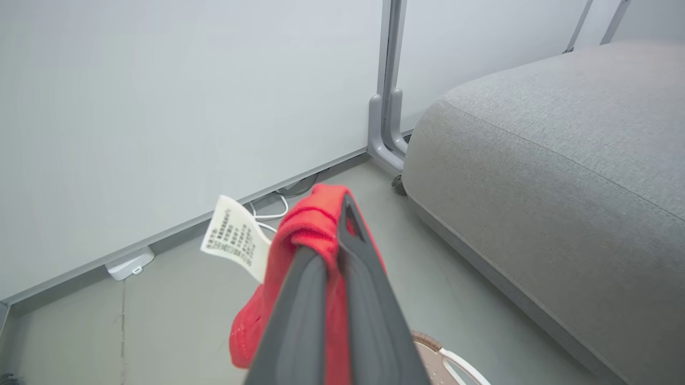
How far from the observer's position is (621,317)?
30.0 cm

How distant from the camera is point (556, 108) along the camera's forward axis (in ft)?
1.260

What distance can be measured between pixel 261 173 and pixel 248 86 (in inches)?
8.62

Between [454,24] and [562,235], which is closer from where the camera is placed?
[562,235]

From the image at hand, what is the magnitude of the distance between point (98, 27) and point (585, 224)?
28.22 inches

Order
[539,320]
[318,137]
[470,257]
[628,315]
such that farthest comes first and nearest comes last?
1. [318,137]
2. [470,257]
3. [539,320]
4. [628,315]

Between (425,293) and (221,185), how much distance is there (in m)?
0.521

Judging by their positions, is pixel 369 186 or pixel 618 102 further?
pixel 369 186

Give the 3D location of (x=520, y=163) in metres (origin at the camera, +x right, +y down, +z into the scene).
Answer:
(0.253, -0.029, 0.369)

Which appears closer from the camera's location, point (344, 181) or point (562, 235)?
point (562, 235)

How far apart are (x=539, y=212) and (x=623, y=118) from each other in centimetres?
17.5

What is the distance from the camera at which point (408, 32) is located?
2.223ft

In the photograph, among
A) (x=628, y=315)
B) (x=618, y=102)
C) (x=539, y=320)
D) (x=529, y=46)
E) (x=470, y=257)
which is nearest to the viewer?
(x=628, y=315)

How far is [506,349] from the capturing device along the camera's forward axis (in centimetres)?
46.4

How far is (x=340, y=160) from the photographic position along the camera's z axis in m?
0.801

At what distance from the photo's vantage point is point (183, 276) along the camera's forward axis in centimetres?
59.6

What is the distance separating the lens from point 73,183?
44.7 centimetres

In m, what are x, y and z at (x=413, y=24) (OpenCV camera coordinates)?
(0.182, -0.414, 0.671)

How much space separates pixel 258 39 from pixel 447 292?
2.091 feet

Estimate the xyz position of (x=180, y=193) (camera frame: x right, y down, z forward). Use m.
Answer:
(-0.359, 0.020, 0.572)

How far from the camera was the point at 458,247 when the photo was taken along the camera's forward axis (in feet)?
1.773

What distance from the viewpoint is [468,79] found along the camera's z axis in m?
0.927

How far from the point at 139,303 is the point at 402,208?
0.667m
